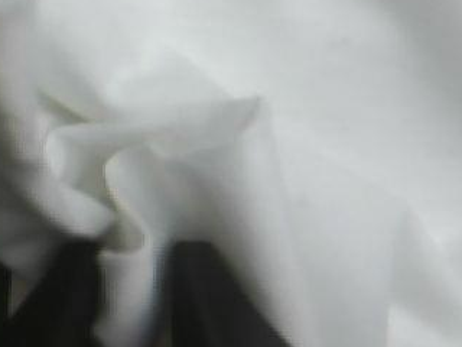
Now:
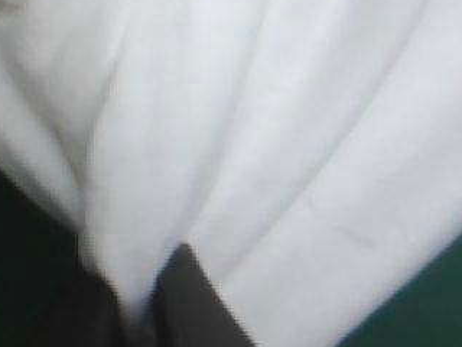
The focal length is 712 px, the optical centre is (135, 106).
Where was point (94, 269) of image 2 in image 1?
on the gripper
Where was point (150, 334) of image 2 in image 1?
on the gripper
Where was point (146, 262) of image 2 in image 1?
moved
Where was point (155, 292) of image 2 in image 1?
on the gripper
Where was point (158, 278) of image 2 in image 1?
on the gripper
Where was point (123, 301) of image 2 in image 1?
on the gripper
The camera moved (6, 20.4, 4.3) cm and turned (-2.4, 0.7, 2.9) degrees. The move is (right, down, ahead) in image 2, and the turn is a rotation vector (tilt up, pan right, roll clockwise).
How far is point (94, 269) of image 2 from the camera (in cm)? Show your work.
Match in image 1: it moves with the camera, so can't triangulate
Estimated depth: about 10.1 cm
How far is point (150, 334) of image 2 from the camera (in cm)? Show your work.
Match in image 1: it moves with the camera, so can't triangulate
Estimated depth: about 10.3 cm
